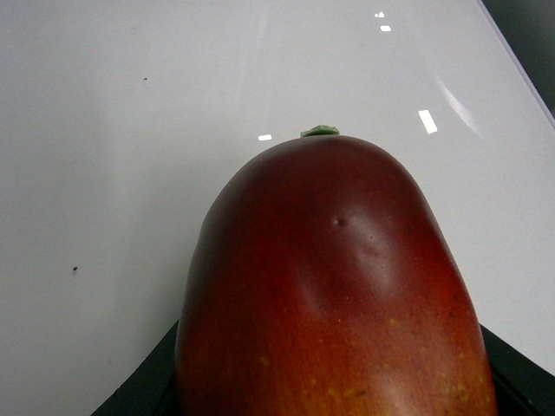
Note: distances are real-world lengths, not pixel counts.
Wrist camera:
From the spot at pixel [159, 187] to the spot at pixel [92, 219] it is 2.4 centimeters.
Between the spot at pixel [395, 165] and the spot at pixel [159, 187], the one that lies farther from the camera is the spot at pixel [159, 187].
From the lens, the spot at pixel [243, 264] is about 6.5 centimeters away.
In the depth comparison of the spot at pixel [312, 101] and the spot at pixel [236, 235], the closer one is the spot at pixel [236, 235].
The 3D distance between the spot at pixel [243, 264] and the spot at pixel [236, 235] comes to 0.7 centimeters.
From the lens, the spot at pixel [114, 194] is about 12.0 centimeters away.
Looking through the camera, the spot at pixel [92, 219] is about 11.5 centimeters away.
